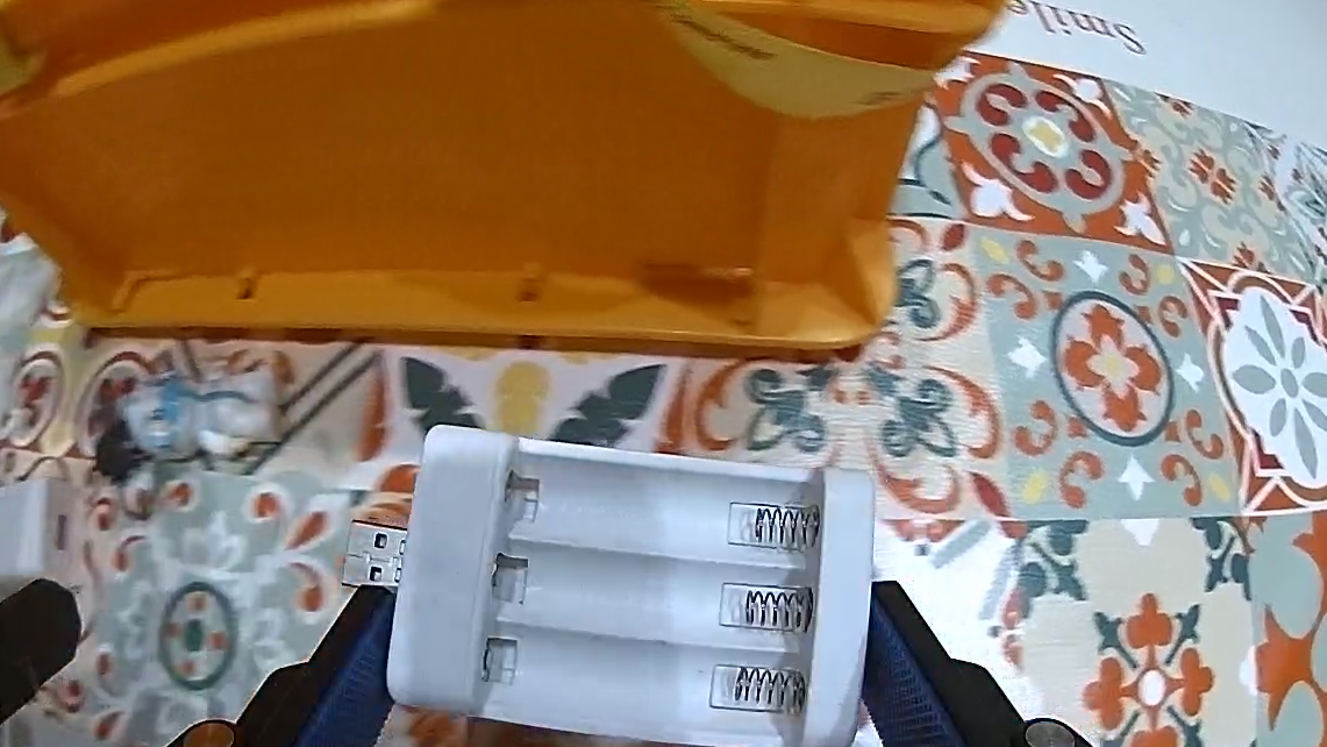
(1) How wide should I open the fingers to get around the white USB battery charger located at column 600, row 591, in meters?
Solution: My estimate is 0.046 meters.
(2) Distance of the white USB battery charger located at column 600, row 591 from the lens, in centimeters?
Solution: The depth is 11.1 centimeters.
